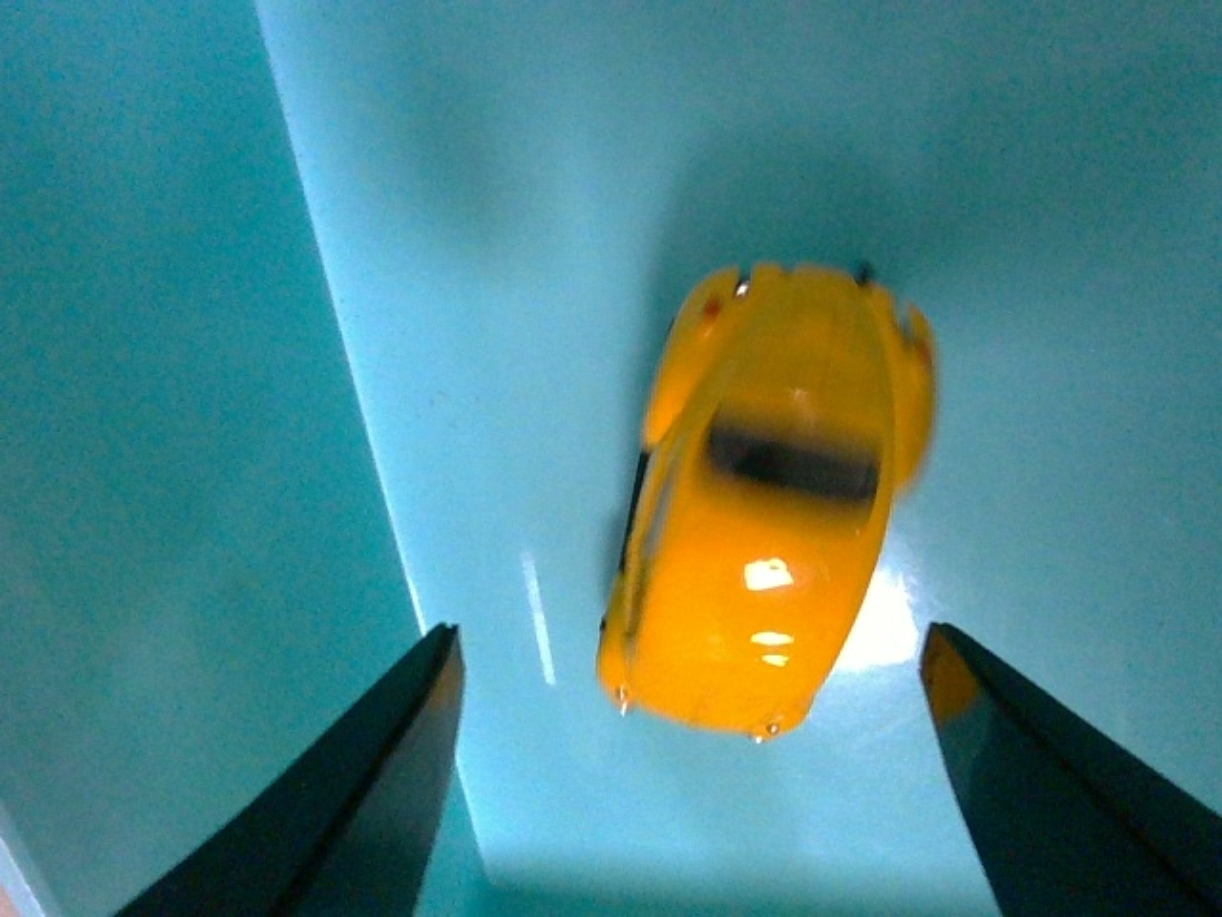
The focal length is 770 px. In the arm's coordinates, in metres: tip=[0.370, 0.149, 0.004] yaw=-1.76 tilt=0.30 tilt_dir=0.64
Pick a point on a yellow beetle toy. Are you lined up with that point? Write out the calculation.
Yellow beetle toy: pixel (768, 501)
Going straight down, the gripper lands at: (690, 580)
Offset right in the image ~ 0.010 m
Offset up in the image ~ 0.013 m
Image right, in the arm's axes = (cos(yaw), sin(yaw)) = (cos(-1.76), sin(-1.76)) = (-0.188, -0.982)
Image up, in the arm's axes = (-sin(yaw), cos(yaw)) = (0.982, -0.188)
Move = offset right * image right + offset up * image up = 0.010 * (-0.188, -0.982) + 0.013 * (0.982, -0.188) = (0.011, -0.012) m
New position = tip + move = (0.370, 0.149) + (0.011, -0.012) = (0.381, 0.137) m
Length of the move = sqrt(0.011**2 + (-0.012)**2) = 0.016 m
Lined up (within 0.02 m)? 0.016 < 0.02, so yes
